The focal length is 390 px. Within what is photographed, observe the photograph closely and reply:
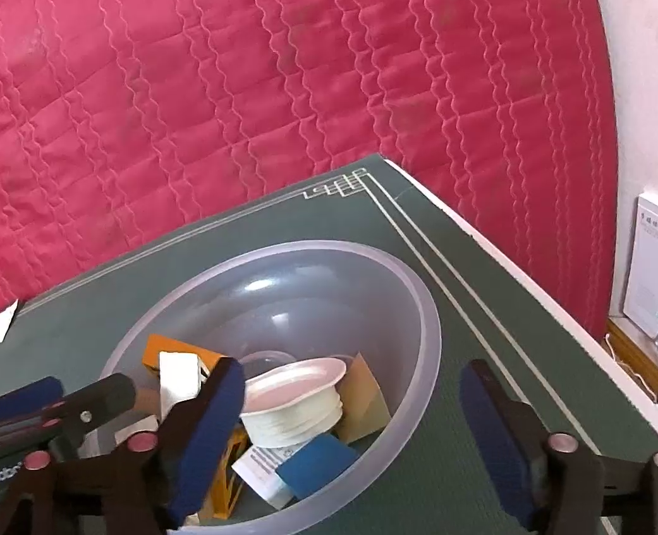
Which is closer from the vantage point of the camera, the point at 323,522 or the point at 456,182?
the point at 323,522

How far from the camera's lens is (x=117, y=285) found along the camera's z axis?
17.19 inches

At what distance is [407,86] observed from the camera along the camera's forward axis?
1.602 ft

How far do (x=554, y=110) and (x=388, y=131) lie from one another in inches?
11.56

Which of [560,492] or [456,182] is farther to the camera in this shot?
[456,182]

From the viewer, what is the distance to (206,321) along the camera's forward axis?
28.9 centimetres

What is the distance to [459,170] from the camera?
1.810ft

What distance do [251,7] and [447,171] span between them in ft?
1.191

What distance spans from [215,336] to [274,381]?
10.5 centimetres

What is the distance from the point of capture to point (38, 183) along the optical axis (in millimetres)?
456

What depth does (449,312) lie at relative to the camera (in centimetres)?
23.8

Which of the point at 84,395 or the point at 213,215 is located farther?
the point at 213,215

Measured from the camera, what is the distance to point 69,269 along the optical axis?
518mm

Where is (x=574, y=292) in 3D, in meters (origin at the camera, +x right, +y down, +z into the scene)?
(0.531, 0.057, 0.723)

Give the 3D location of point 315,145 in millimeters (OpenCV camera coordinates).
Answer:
(-20, -166, 511)

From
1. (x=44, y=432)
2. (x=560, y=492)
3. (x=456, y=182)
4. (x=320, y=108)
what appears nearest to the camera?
(x=560, y=492)

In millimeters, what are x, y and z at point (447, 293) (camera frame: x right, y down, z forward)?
(80, 18, 255)

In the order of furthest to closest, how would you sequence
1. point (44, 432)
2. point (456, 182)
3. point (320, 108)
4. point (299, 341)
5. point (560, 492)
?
point (456, 182) > point (320, 108) > point (299, 341) > point (44, 432) > point (560, 492)

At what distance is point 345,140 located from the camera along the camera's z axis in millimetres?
514

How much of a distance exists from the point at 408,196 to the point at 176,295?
0.240 meters

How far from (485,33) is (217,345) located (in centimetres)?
53.3

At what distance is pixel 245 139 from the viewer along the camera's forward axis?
0.495 meters

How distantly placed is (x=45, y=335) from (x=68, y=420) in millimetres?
375
